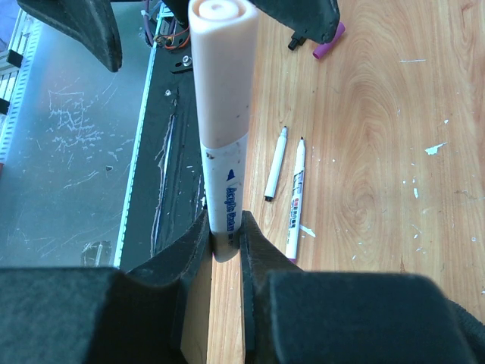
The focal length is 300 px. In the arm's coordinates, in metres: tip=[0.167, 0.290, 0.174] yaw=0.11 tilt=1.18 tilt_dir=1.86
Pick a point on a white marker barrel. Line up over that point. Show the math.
White marker barrel: at (223, 24)
Spot straight below the gripper: (296, 240)
Error right in the picture ≈ 0.048 m (as if seen from straight overhead; perspective puts the point's pixel left of the landing spot)
Error up in the picture ≈ 0.013 m
Picture right, in the arm's axes = (cos(yaw), sin(yaw)) = (cos(0.11), sin(0.11)) = (0.994, 0.110)
Picture up, in the arm's axes = (-sin(yaw), cos(yaw)) = (-0.110, 0.994)
Move = error right · picture right + error up · picture up = 0.048 · (0.994, 0.110) + 0.013 · (-0.110, 0.994) = (0.046, 0.018) m
Target = tip + move = (0.167, 0.290) + (0.046, 0.018) = (0.213, 0.308) m
Length of the move = √(0.046² + 0.018²) = 0.049 m
Lined up already (within 0.02 m)? 0.049 ≥ 0.02, so no
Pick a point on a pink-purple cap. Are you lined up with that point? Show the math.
Pink-purple cap: at (322, 49)
Spot straight below the gripper: (296, 240)
Error right in the picture ≈ 0.041 m
Error up in the picture ≈ 0.204 m
Picture right, in the arm's axes = (cos(yaw), sin(yaw)) = (cos(0.11), sin(0.11)) = (0.994, 0.110)
Picture up, in the arm's axes = (-sin(yaw), cos(yaw)) = (-0.110, 0.994)
Move = error right · picture right + error up · picture up = 0.041 · (0.994, 0.110) + 0.204 · (-0.110, 0.994) = (0.018, 0.207) m
Target = tip + move = (0.167, 0.290) + (0.018, 0.207) = (0.185, 0.497) m
Length of the move = √(0.018² + 0.207²) = 0.208 m
Lined up (within 0.02 m)? 0.208 ≥ 0.02, so no
